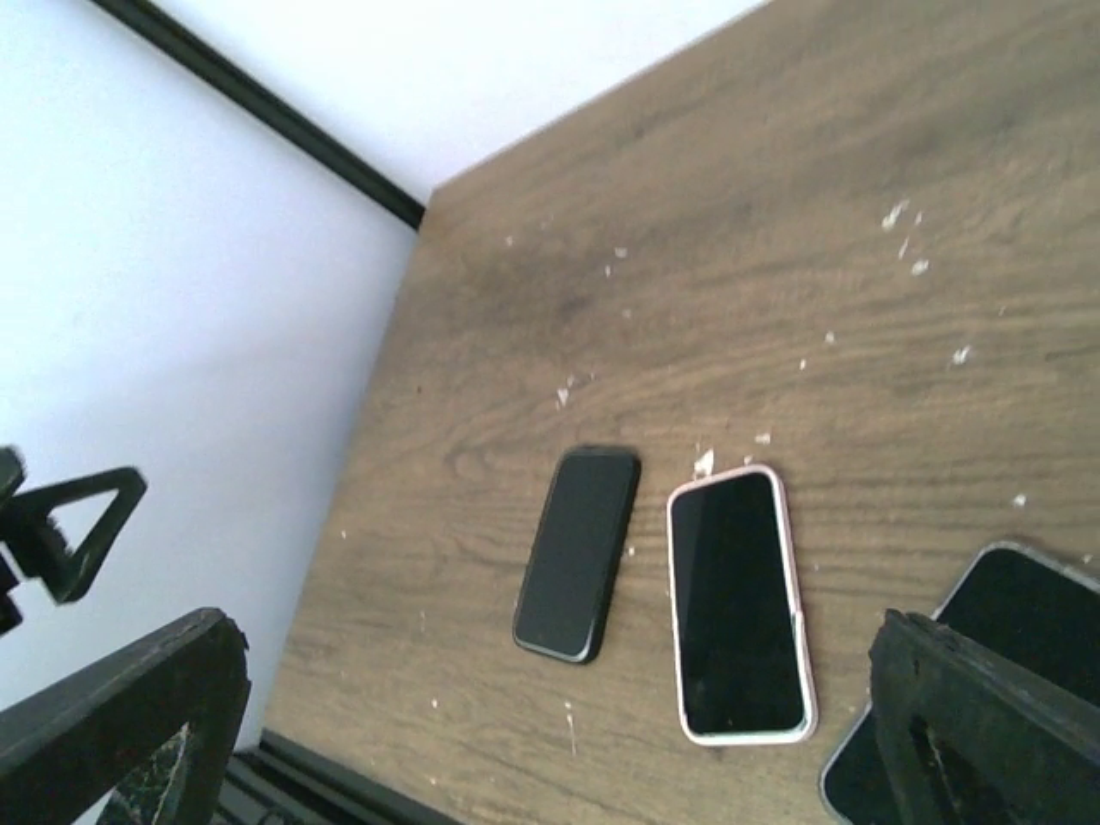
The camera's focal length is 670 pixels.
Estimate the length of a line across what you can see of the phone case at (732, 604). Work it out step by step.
Physical size ≈ 15.4 cm
Edges: (714, 475), (753, 745)
Size in pixels = √((753 - 714)² + (745 - 475)²) = 273 px
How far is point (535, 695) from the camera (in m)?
0.464
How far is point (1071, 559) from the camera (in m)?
0.292
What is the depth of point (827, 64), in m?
0.514
